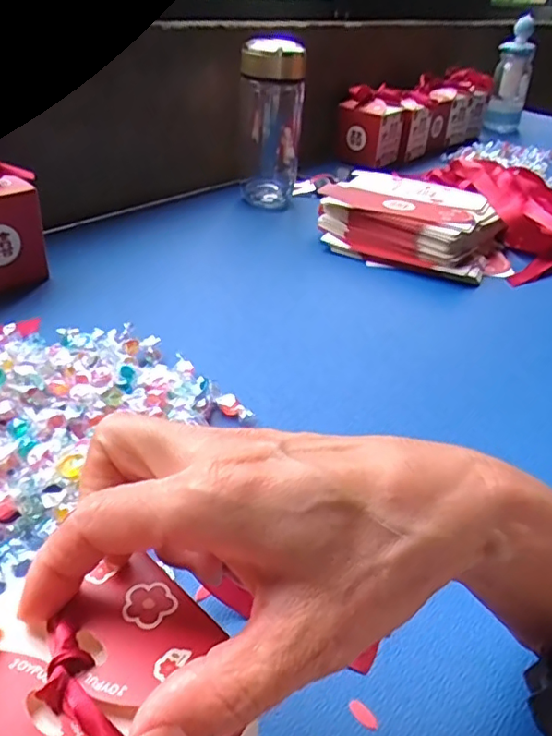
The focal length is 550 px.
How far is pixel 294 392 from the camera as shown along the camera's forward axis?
0.409 metres

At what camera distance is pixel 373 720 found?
8.94 inches

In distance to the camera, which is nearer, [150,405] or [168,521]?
[168,521]

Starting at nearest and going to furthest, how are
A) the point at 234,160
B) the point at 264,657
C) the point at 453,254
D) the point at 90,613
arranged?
1. the point at 264,657
2. the point at 90,613
3. the point at 453,254
4. the point at 234,160

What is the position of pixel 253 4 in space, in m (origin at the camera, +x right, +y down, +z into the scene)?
(-0.047, -0.760, 1.142)

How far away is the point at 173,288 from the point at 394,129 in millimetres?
588

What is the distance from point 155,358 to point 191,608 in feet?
0.865

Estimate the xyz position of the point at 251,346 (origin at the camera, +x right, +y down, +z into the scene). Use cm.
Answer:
(-2.0, -1.8, 45.6)

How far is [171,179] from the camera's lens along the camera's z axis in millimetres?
716

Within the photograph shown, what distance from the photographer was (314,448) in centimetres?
16.6

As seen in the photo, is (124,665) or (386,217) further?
(386,217)

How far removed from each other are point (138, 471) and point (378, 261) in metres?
0.487

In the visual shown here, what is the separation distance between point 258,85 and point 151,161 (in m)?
0.162

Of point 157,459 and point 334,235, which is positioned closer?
point 157,459

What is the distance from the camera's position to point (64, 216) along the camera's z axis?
28.81 inches

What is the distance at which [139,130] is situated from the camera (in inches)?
26.70

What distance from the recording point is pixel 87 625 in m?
0.167

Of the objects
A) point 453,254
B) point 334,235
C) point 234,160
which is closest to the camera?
point 453,254

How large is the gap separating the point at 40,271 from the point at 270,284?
21.7 centimetres

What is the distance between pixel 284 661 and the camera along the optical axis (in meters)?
0.142

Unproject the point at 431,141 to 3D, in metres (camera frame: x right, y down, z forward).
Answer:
(0.299, -0.435, 1.049)

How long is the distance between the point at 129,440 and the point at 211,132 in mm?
639

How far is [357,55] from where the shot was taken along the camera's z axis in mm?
971
